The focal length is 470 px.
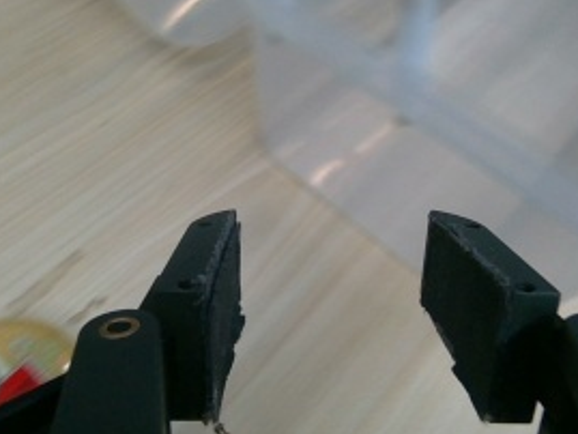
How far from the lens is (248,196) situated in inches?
9.38

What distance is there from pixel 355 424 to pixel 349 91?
182mm

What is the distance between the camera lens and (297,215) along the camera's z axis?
0.769 ft

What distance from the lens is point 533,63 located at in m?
0.29

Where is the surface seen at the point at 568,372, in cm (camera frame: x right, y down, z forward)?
(3.9, 2.1, 6.4)

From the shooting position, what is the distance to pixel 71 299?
20.8 cm

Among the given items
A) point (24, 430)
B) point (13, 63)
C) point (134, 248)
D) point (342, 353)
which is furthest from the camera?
point (13, 63)

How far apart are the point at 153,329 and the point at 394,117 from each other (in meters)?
0.23

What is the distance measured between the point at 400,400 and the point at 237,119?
167 mm

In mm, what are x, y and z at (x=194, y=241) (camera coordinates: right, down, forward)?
(-18, 5, 89)

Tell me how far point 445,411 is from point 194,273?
0.16 meters

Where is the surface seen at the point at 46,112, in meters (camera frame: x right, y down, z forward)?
(-0.136, -0.059, 0.260)

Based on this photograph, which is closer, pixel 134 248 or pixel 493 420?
pixel 493 420

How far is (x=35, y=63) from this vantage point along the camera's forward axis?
10.97 inches

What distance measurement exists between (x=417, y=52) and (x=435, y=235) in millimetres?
232

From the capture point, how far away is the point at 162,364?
61mm

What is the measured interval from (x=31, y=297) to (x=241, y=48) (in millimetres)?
186

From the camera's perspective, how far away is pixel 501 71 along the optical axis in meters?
0.29

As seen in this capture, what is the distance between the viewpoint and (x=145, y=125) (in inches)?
10.18

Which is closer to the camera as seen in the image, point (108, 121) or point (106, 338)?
point (106, 338)

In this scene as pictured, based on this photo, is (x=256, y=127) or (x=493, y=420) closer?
(x=493, y=420)

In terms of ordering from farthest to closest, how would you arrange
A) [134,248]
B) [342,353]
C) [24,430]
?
[134,248]
[342,353]
[24,430]

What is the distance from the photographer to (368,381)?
0.645 feet
